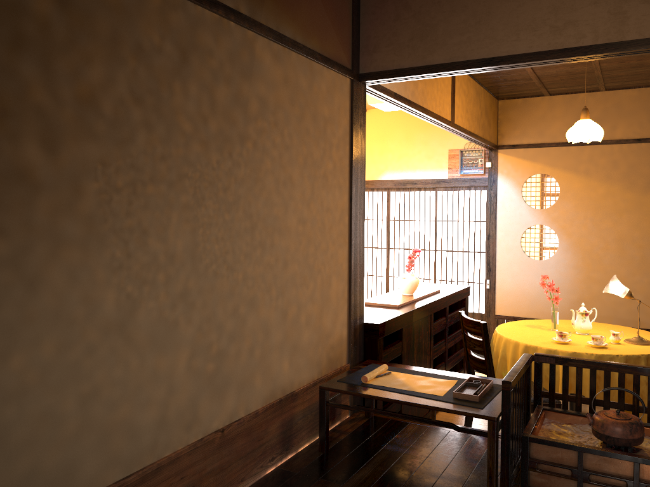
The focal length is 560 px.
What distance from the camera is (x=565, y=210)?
6.44 metres

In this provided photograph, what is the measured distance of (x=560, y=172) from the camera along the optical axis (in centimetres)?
645

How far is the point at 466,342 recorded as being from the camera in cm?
392

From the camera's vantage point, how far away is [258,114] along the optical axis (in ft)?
8.25

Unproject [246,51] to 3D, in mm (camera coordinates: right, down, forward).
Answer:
(-338, -761, 2429)

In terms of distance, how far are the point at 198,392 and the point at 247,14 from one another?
5.21ft

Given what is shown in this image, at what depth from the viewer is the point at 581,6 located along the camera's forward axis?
110 inches

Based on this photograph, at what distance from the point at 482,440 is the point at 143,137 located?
91.8 inches

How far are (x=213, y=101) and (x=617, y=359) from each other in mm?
3262

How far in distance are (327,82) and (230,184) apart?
3.35ft

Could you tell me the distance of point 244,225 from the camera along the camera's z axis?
244 cm

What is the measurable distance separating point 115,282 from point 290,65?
1418 millimetres

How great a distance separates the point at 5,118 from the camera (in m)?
1.51

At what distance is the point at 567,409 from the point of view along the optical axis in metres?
2.82

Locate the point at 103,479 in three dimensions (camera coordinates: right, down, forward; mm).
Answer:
(-714, 811, 1811)

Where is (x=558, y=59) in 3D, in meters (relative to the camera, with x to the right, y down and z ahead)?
(1.18, -0.85, 2.85)

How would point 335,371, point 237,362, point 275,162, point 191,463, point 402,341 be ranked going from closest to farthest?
point 191,463, point 237,362, point 275,162, point 335,371, point 402,341

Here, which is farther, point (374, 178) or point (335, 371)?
point (374, 178)

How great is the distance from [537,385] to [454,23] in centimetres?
198

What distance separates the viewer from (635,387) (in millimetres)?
2670

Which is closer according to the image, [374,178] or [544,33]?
[544,33]

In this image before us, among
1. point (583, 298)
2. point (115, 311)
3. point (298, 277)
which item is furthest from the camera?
point (583, 298)

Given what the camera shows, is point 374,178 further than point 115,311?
Yes
